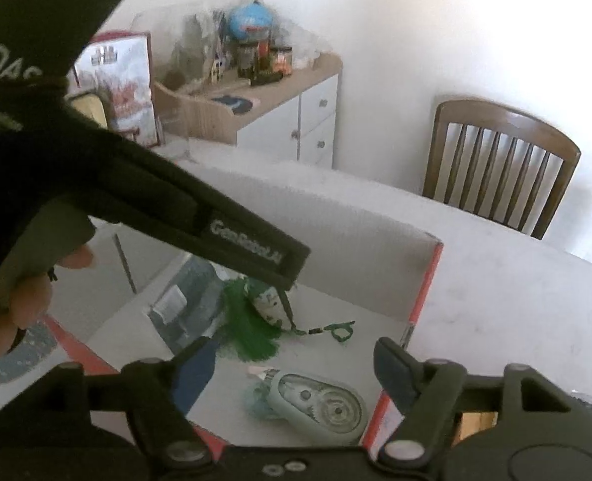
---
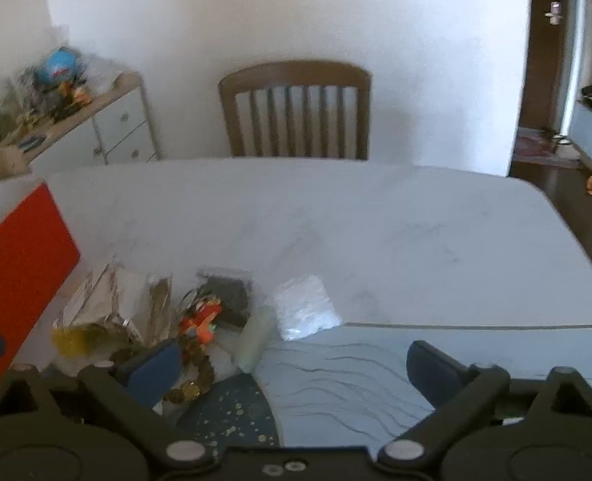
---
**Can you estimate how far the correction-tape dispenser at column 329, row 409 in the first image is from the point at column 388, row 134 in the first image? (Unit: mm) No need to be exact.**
1050 mm

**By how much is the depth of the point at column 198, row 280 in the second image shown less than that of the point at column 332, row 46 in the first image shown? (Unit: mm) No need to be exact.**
709 mm

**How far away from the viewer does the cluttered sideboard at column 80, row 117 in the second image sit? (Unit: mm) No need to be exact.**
866 mm

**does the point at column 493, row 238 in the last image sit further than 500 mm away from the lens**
no

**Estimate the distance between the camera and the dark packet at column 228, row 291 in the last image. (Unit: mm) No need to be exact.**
313 mm

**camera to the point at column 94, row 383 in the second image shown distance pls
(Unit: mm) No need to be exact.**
75 mm

